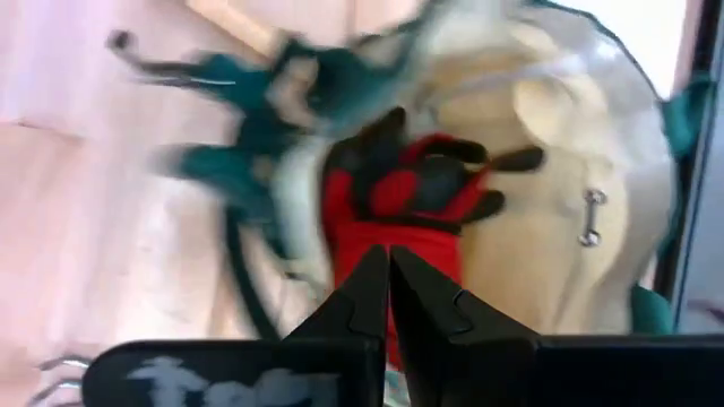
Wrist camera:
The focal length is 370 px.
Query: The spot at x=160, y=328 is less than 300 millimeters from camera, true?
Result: Yes.
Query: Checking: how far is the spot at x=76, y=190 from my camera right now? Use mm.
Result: 216 millimeters.
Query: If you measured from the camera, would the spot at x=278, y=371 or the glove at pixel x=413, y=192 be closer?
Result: The spot at x=278, y=371.
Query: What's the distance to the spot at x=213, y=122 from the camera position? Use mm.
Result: 237 millimeters.
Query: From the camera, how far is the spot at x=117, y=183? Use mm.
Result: 222 millimeters.
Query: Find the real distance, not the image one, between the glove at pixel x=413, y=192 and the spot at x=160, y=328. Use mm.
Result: 181 millimeters.
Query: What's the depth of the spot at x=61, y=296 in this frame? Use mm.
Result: 216 millimeters.
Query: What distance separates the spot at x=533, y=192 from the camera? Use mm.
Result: 195 millimeters.
